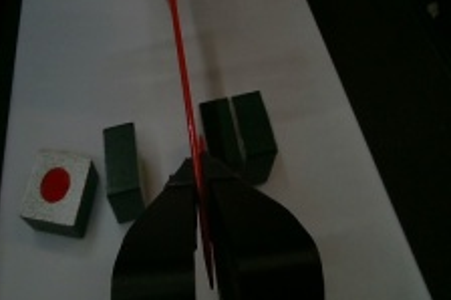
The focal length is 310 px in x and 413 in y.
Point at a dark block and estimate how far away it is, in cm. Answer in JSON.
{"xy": [121, 168], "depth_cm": 18.6}
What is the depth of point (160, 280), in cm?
7.1
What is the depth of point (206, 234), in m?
0.118
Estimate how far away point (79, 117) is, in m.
0.243
